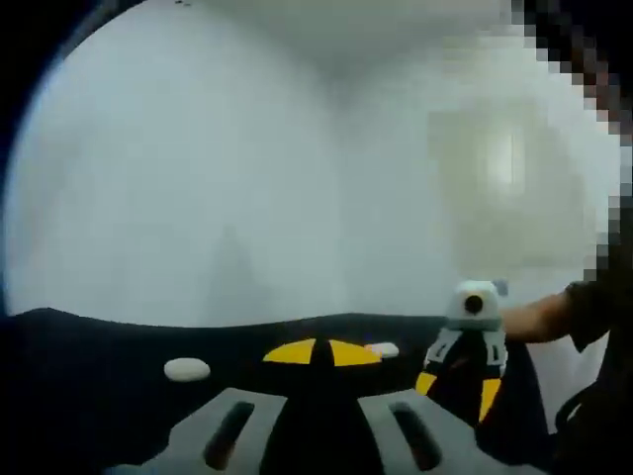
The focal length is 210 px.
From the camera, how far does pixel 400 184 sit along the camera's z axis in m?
0.832

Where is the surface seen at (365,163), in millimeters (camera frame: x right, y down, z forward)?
(201, -383, 937)

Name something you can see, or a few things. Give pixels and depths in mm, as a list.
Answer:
- white case (186, 369): 174 mm

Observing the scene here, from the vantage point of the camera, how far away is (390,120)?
0.864m

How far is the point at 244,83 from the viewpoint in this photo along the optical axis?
24.43 inches

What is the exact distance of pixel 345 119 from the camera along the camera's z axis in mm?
1011

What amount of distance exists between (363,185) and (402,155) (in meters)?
0.231

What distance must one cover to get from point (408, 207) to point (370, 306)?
0.451m

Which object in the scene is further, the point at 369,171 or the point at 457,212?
the point at 369,171

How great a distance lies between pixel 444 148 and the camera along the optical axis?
0.704m

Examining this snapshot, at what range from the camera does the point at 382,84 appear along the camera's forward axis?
88.0cm

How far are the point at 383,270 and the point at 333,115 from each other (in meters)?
0.859

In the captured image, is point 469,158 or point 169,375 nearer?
point 169,375

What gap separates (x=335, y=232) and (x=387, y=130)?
562mm

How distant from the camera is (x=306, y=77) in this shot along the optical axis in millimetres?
866

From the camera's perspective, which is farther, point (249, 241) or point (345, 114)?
point (345, 114)

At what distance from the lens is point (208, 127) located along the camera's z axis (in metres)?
0.530

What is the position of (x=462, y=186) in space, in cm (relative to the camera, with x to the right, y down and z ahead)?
(53.8, -22.2, 66.0)
